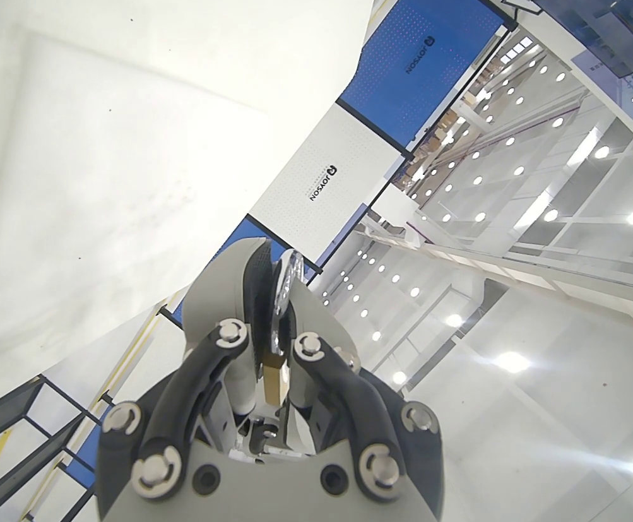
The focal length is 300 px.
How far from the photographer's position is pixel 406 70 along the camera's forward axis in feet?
9.224

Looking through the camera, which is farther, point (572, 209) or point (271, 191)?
point (572, 209)

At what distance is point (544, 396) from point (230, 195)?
29.236ft

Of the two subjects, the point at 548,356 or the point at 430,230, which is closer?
the point at 548,356

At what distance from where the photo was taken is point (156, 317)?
11.204 ft

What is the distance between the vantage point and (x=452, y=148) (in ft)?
36.600

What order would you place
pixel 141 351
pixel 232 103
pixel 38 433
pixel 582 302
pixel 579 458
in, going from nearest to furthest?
1. pixel 232 103
2. pixel 38 433
3. pixel 141 351
4. pixel 579 458
5. pixel 582 302

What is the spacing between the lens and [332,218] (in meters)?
3.026

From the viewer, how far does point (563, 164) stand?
8.191 metres

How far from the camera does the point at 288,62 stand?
0.310 meters

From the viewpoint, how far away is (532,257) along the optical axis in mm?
8250

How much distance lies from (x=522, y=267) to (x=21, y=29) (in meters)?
9.204

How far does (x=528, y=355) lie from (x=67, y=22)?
9.493 meters

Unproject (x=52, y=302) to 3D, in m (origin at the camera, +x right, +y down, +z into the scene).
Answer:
(-0.218, 0.034, 0.218)

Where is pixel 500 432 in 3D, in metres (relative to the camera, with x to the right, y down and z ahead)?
(4.324, 4.033, 7.269)

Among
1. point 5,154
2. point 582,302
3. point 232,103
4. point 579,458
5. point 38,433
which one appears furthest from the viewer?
point 582,302

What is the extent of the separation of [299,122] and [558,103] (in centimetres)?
1141.5

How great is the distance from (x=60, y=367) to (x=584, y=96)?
40.337 ft

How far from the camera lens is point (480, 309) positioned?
9.336 meters

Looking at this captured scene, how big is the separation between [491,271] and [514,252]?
0.750 metres

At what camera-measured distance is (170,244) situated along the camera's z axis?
37.3cm

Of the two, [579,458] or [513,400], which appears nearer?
[579,458]

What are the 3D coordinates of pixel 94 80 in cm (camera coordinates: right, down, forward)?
(-10.4, -8.6, 12.8)
